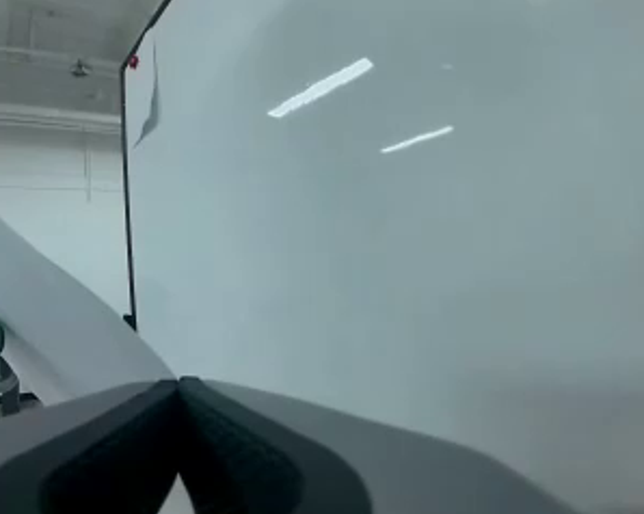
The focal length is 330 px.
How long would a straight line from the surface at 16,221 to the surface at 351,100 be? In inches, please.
The distance is about 130.3 inches.
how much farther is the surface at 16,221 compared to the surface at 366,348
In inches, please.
It's 71.1 inches farther away.
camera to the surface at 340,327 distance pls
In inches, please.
11.3 inches from the camera.
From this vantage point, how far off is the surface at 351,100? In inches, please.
Around 10.2 inches.
